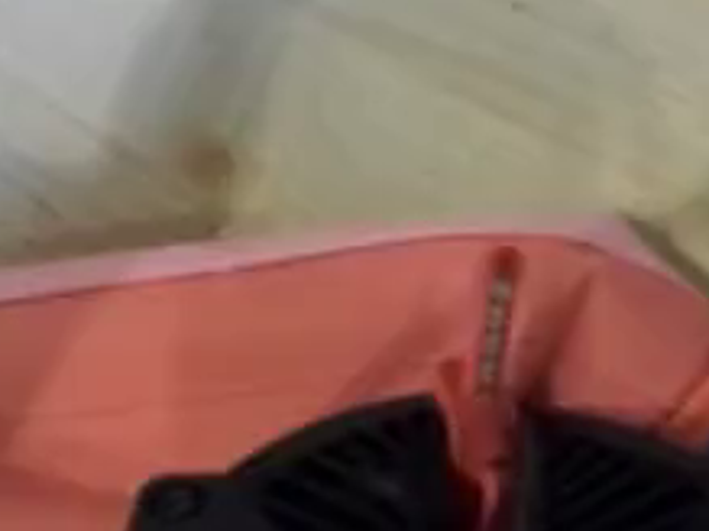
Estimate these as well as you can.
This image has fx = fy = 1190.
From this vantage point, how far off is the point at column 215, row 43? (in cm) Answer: 27.8
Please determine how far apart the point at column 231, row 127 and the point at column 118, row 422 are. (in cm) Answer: 7.9
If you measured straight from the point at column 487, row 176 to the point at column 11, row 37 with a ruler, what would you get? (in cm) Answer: 12.3
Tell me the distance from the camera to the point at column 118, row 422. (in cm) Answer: 23.1
